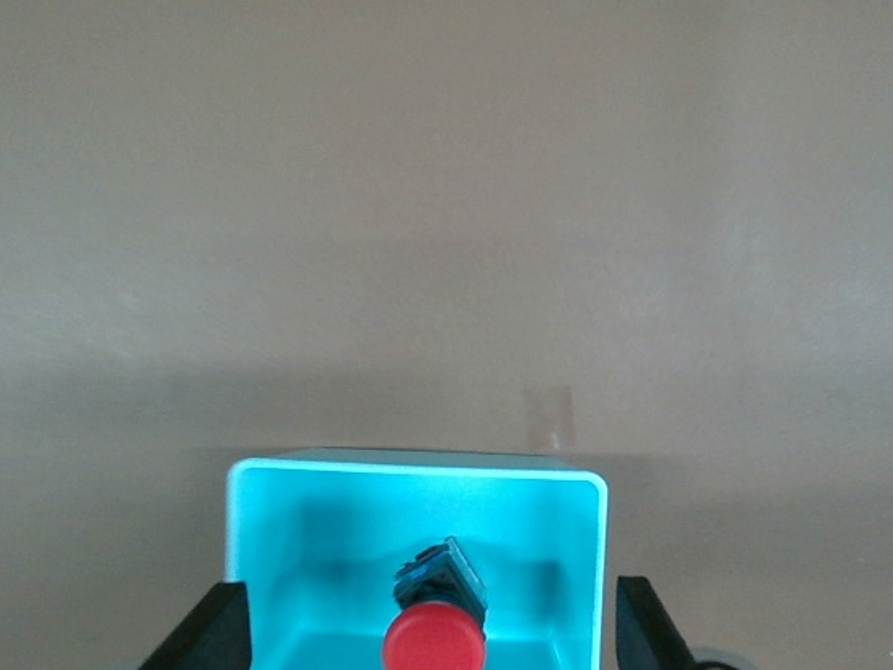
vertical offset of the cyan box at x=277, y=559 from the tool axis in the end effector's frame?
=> 0.040 metres down
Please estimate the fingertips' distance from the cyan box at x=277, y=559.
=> roughly 0.148 metres
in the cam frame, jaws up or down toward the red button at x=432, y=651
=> down
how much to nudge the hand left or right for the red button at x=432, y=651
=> 0.006 metres left
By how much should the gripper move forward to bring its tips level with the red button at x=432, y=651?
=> roughly 0.066 metres
